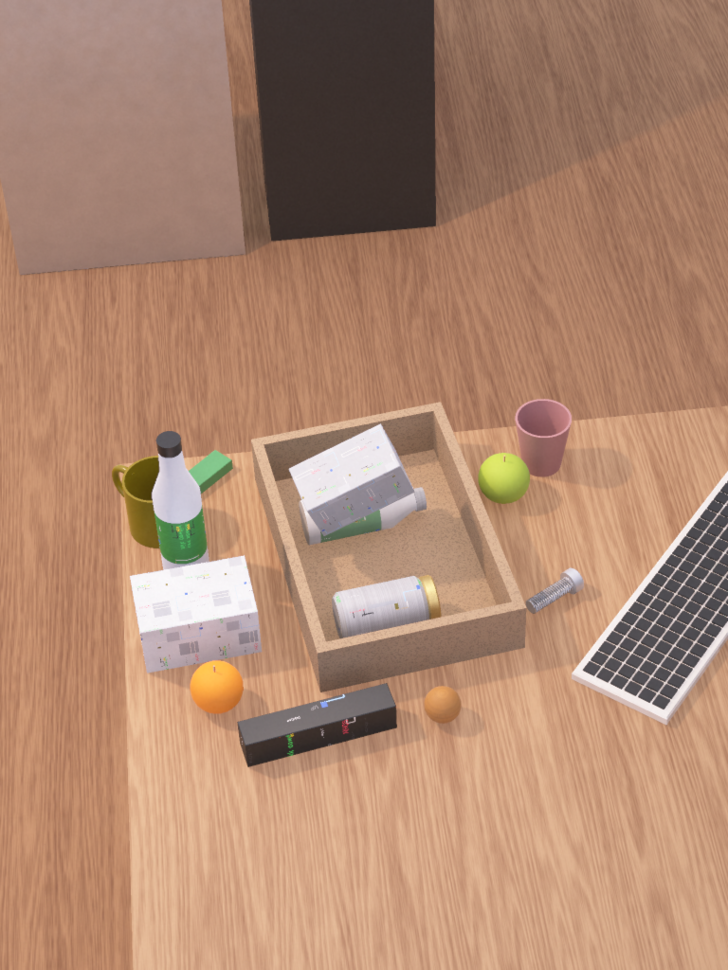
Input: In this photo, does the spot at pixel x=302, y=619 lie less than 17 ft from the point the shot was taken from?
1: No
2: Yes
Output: 2: Yes
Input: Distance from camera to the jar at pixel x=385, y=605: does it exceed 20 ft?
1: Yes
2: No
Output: 2: No
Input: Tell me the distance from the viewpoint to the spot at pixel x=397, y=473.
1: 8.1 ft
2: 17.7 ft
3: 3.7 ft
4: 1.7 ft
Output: 1: 8.1 ft
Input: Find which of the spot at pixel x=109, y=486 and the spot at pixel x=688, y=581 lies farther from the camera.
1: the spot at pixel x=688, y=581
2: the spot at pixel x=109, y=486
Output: 2: the spot at pixel x=109, y=486
